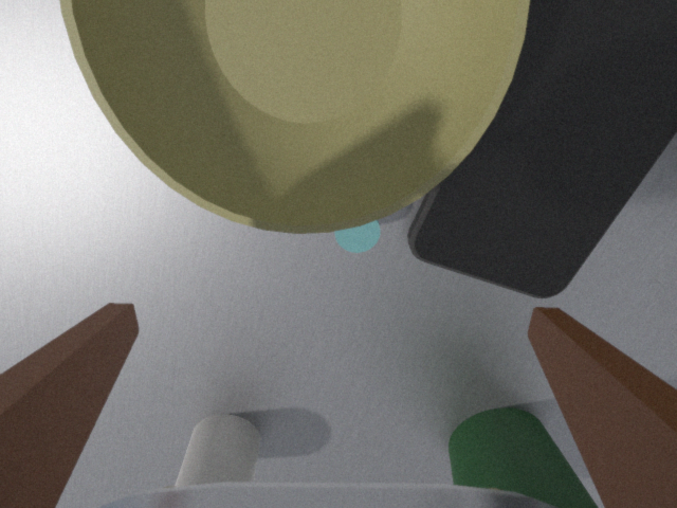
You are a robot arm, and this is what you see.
Input: Say the depth of the bowl at (298,97). Give it in inches.
Output: 6.3in.
Input: Say the depth of the cylinder at (220,452). Give it in inches.
Output: 8.6in.
Input: Say the depth of the point at (549,59). Give it in inches.
Output: 5.9in.
Input: Say the depth of the point at (500,2). Give it in inches.
Output: 4.8in.
Input: Say the depth of the phone at (559,146). Give it in inches.
Output: 6.5in.
Input: Say the depth of the point at (351,222). Give it in inches.
Output: 5.7in.
Input: Report the depth value at the point at (378,351). Give it in inches.
Output: 8.7in.
Input: For this image, determine the depth of the point at (219,227). Give it in inches.
Output: 7.4in.
